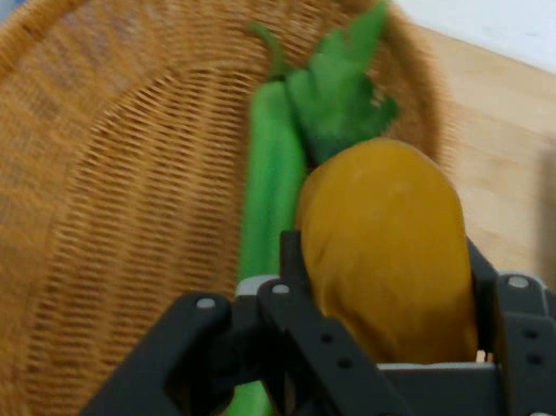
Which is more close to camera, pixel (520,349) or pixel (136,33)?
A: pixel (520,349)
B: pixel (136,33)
A
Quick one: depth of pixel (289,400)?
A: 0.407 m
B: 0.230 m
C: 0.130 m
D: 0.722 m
C
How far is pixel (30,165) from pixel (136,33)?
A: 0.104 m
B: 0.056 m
A
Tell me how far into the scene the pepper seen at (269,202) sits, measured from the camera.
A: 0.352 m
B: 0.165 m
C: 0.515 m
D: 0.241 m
A
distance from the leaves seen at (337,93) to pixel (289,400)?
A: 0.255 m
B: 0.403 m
A
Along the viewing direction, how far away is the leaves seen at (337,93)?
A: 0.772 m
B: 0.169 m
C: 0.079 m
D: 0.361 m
D
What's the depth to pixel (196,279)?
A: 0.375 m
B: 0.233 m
A
